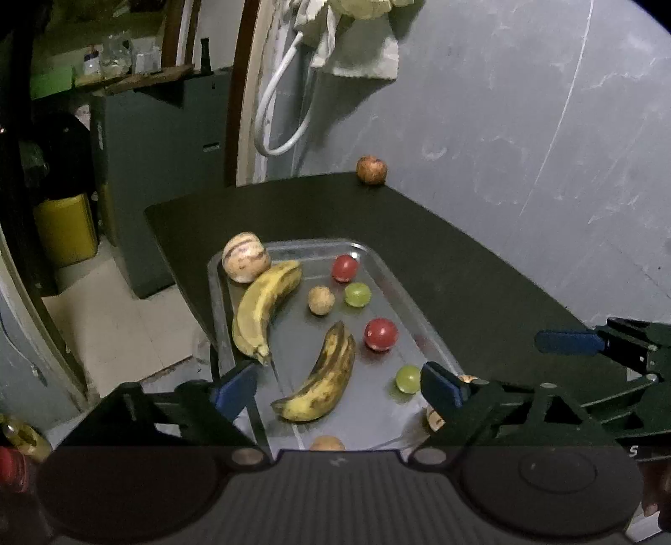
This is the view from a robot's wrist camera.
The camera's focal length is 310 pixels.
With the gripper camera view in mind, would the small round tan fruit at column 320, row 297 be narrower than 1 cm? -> no
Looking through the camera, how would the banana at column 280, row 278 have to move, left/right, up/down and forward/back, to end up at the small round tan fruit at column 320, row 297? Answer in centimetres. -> 4 right; 2 down; 1 forward
